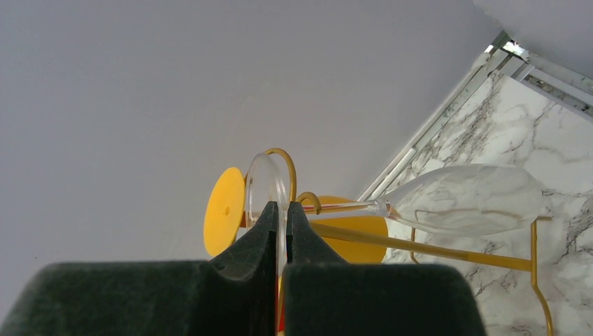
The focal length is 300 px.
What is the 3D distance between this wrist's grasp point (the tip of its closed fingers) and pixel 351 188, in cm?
46.4

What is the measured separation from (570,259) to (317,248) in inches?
14.91

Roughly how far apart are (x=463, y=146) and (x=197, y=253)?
51.0 centimetres

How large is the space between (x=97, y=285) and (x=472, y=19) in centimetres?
53.4

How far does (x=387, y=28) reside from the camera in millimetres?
405

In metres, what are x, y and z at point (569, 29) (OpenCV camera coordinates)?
(0.287, -0.149, 0.318)

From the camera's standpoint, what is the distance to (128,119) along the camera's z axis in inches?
15.38

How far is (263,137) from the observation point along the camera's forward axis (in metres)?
0.464

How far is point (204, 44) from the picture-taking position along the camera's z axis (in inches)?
14.12

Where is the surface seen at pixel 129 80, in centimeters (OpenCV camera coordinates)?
(-20.2, -10.7, 36.2)

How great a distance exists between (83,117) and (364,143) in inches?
16.29

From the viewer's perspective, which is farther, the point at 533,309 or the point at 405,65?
the point at 405,65

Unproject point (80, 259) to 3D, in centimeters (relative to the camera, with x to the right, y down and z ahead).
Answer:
(-37.8, 15.5, 52.0)

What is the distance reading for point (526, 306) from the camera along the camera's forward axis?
0.344 meters

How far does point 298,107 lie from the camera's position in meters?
0.448

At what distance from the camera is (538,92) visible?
396mm

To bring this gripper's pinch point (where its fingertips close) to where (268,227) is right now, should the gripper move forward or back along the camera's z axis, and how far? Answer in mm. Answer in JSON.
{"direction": "back", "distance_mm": 42}

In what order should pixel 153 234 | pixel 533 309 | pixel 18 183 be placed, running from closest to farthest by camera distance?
pixel 533 309
pixel 18 183
pixel 153 234

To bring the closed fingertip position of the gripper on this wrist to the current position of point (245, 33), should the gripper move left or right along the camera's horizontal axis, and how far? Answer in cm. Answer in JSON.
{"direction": "left", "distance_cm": 5.8}

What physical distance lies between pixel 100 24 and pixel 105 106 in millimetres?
98

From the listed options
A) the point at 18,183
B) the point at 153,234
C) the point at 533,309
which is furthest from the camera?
the point at 153,234

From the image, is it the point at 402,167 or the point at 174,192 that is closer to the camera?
the point at 174,192

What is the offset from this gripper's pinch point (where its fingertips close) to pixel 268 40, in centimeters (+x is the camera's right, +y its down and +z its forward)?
(-3.1, -17.8, 22.5)

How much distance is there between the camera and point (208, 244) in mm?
255

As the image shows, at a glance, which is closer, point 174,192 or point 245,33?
point 245,33

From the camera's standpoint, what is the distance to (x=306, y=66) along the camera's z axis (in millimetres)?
409

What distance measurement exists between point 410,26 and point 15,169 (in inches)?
22.02
